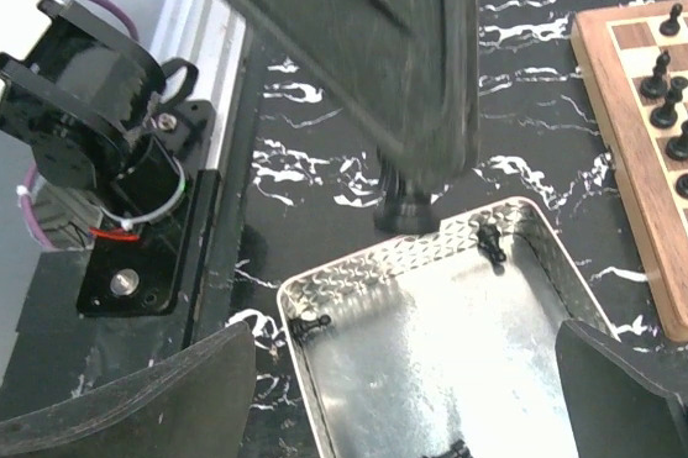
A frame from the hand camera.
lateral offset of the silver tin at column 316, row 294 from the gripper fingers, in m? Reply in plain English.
The lateral shift required before the jaws line up with the silver tin at column 316, row 294 is 0.060 metres to the left.
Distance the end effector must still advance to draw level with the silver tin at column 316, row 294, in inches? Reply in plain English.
The forward distance from the fingertips along the approach axis to the silver tin at column 316, row 294 is 5.0 inches.
